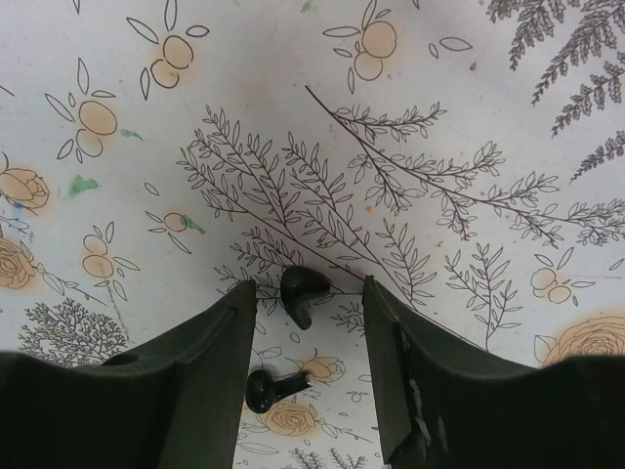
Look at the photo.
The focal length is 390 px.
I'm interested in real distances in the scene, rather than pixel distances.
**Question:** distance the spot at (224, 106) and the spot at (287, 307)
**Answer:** 7.7cm

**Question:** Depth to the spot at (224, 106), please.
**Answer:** 12.3cm

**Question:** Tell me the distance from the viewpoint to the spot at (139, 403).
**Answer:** 5.0cm

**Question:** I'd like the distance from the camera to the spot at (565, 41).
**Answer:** 10.8cm

